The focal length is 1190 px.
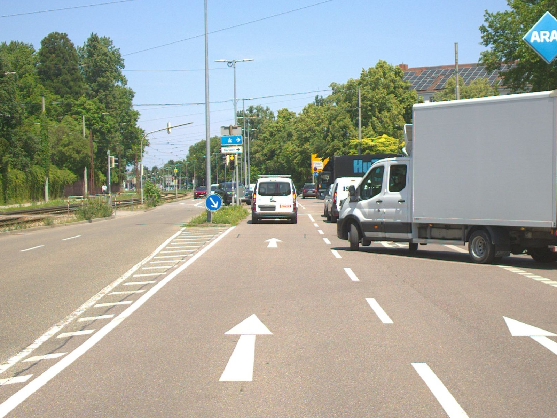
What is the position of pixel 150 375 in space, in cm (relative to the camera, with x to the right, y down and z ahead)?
(-105, 136, 979)

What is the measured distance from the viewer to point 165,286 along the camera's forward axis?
1781 centimetres

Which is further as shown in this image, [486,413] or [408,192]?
[408,192]

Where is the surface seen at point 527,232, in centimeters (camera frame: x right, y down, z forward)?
(499, 48, 2385)

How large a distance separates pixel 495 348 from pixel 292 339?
206cm

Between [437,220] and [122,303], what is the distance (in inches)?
441

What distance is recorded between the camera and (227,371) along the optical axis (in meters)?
9.94

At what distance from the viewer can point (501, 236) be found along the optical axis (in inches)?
935

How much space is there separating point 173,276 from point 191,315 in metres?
5.64

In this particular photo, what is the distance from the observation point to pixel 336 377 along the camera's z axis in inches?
377

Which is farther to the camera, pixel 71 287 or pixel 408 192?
pixel 408 192

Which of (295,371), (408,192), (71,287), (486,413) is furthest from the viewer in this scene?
(408,192)

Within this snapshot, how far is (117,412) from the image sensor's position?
8.15 meters

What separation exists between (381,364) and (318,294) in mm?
6613

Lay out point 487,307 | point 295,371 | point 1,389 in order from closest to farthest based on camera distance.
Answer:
point 1,389, point 295,371, point 487,307

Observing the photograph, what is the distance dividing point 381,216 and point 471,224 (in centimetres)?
314

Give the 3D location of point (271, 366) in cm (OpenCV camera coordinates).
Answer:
(-6, 136, 1036)

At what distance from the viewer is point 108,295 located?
16.7 meters

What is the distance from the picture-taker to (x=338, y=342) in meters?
11.9

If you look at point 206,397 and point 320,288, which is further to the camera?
point 320,288

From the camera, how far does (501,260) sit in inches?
936

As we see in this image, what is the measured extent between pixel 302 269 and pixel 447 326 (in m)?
8.84

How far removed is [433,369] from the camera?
10097 millimetres
